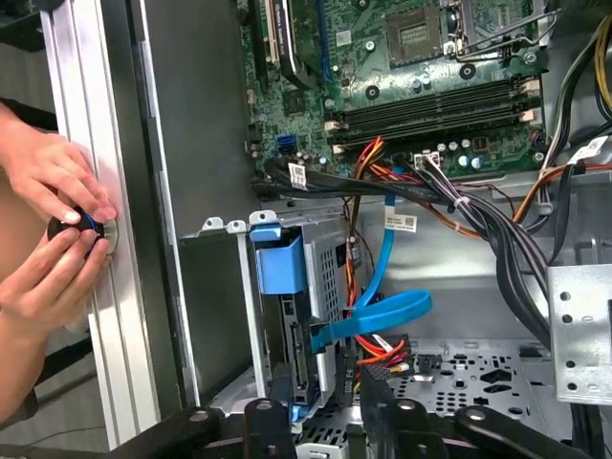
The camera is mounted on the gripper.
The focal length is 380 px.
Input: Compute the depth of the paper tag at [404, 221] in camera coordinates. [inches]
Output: The depth is 11.1 inches.
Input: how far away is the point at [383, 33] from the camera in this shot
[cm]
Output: Estimated at 31.3 centimetres.
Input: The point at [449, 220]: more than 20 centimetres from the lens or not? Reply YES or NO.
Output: YES
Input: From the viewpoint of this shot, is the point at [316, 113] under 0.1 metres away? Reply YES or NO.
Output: NO
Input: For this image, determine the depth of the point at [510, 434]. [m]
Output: I'd estimate 0.101 metres.
